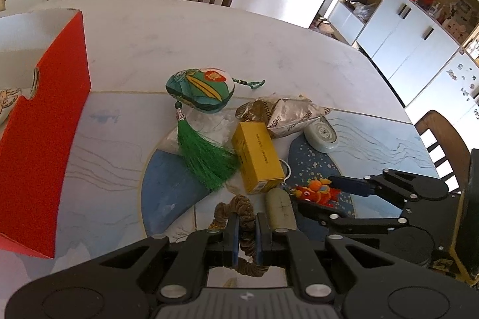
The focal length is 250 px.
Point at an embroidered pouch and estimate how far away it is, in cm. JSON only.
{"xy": [199, 90], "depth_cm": 22.6}
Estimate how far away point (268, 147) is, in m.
0.250
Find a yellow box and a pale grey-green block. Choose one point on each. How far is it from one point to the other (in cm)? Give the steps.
Yellow box: at (256, 157), depth: about 23.9 cm
Pale grey-green block: at (280, 210), depth: about 23.4 cm
Gap in the image plane: about 5.6 cm
Depth gap = 23.9 - 23.4 = 0.5 cm
Straight-line distance = sqrt(gap in the image plane^2 + depth gap^2) = sqrt(5.6^2 + 0.5^2) = 5.6 cm
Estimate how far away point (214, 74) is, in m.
0.237
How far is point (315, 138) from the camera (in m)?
0.309
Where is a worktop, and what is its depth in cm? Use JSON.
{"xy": [149, 38], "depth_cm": 33.7}
